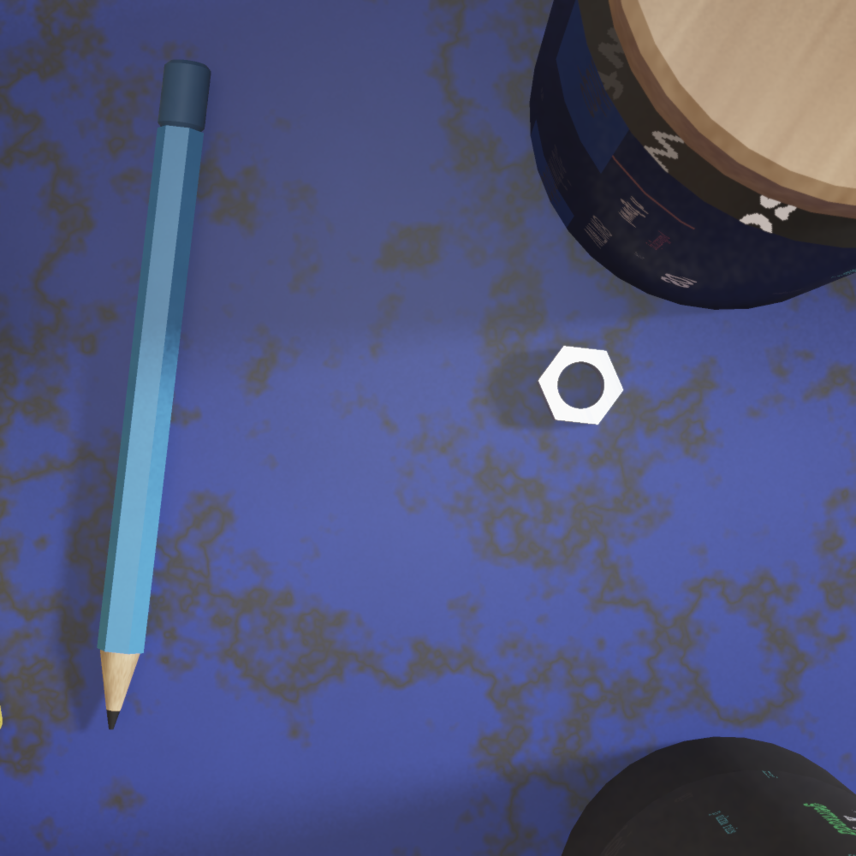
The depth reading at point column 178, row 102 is 37.3 centimetres.
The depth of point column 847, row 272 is 30.8 centimetres.
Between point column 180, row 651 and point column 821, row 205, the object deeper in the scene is point column 180, row 651.
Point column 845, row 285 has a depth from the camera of 38.3 centimetres.
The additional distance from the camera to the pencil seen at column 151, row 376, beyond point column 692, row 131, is 12.9 centimetres.
